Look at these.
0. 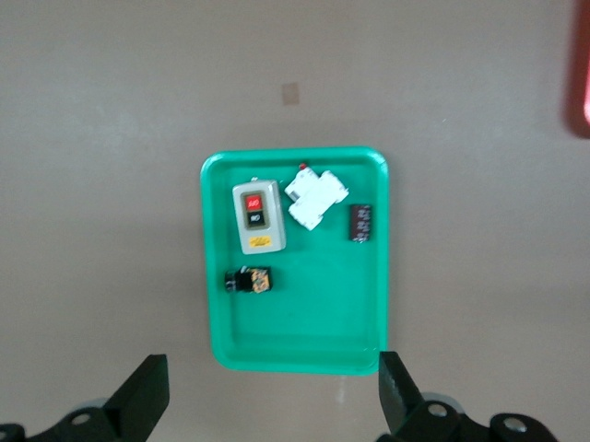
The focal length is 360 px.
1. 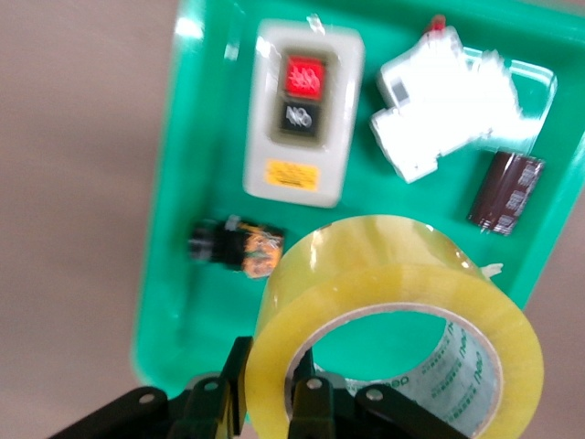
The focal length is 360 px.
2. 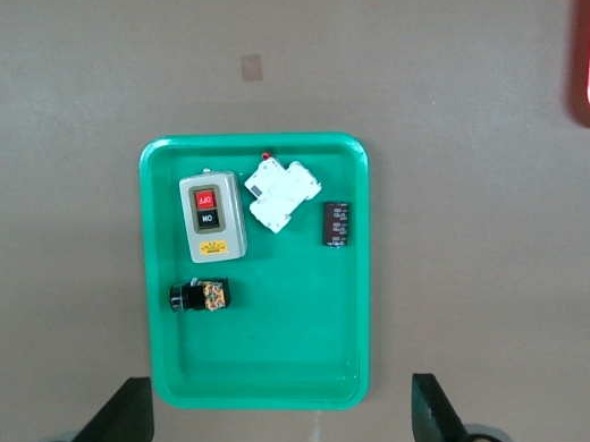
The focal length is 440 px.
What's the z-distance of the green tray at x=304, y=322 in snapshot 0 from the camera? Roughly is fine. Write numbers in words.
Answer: Five hundred fifty-three millimetres
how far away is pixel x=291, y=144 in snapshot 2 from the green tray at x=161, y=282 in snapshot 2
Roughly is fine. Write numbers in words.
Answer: Two hundred twenty-five millimetres
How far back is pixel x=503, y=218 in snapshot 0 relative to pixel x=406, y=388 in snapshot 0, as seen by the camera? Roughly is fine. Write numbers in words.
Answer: Three hundred seventy-three millimetres
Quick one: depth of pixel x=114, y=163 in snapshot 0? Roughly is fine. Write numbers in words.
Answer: Five hundred fifty-four millimetres
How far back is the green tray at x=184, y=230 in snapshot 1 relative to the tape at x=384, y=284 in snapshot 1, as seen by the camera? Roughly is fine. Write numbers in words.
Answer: One hundred forty-six millimetres
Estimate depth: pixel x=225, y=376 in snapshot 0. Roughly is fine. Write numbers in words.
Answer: Five hundred eighty-six millimetres
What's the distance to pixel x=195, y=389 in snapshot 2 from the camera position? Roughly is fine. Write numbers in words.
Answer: Five hundred fifty-nine millimetres
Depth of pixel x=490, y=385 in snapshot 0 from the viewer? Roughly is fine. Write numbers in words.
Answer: Five hundred thirty millimetres
